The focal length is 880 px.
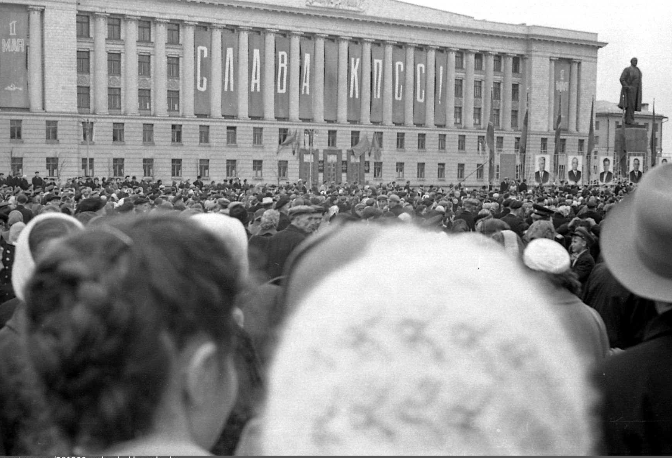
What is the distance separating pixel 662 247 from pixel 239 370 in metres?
1.06

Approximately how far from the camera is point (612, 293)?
515 centimetres

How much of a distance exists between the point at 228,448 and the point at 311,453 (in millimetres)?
864

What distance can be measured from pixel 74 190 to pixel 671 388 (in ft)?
70.0

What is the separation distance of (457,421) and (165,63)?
5835 centimetres

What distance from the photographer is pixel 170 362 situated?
1183mm

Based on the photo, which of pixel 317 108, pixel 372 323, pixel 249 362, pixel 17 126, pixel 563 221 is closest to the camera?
pixel 372 323

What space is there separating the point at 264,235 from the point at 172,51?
169 ft

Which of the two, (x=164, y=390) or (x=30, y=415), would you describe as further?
(x=30, y=415)

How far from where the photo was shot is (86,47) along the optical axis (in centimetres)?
5442

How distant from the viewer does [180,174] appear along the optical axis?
57221mm

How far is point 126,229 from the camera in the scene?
50.3 inches

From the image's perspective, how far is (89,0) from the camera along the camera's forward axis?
5358cm

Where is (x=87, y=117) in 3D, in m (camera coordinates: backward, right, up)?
(-53.80, -15.24, 6.85)

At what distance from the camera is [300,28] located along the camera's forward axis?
59906mm

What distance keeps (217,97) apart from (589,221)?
163 feet

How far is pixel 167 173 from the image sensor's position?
56.2 m

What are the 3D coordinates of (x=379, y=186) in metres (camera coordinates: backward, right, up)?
(-41.93, 2.06, 2.02)

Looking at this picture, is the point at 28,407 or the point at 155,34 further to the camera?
the point at 155,34

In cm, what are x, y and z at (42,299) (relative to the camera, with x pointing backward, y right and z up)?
(-124, -41, -10)

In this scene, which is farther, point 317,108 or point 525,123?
point 317,108

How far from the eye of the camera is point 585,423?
3.68 ft

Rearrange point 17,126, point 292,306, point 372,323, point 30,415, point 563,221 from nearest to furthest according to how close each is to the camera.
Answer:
point 372,323 → point 292,306 → point 30,415 → point 563,221 → point 17,126
